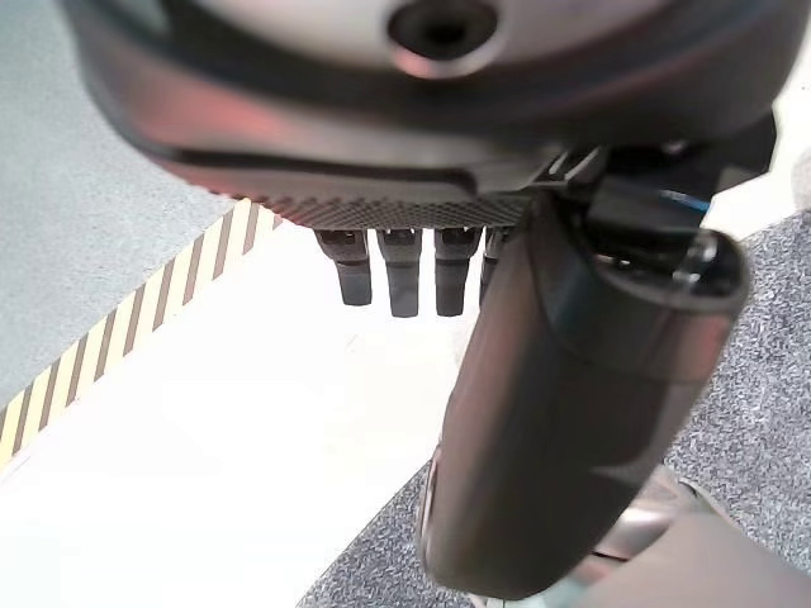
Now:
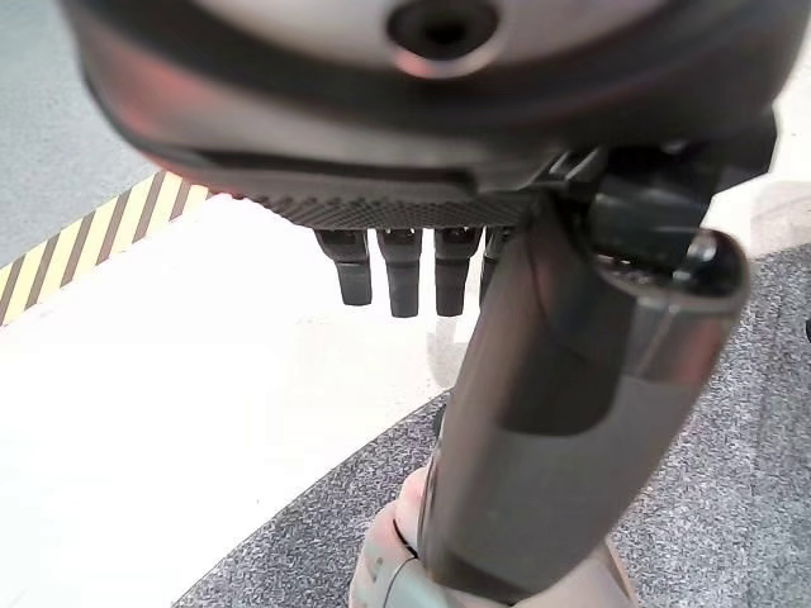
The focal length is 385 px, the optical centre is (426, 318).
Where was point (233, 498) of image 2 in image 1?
[305, 534]
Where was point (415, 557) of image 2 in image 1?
hidden
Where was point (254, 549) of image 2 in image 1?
[331, 583]
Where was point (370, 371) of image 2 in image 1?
[418, 391]
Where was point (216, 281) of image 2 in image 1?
[261, 328]
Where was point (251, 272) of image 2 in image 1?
[292, 314]
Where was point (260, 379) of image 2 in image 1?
[314, 414]
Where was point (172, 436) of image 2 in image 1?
[241, 481]
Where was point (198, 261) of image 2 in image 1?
[243, 312]
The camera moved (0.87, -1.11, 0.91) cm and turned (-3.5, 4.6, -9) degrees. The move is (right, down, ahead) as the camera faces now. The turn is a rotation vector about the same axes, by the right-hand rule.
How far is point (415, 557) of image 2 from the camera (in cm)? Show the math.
In image 1: hidden, so can't triangulate
Estimated depth ≈ 11.0 cm
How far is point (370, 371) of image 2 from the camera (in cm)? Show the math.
In image 1: (418, 391)
Lens distortion: small
With the camera's turn undone = (418, 391) rotated by (3.5, -4.6, 9) degrees = (378, 363)
Shift in x = 378 - 370 = 8 px, too small to triangulate
Estimated depth ≈ 53.1 cm
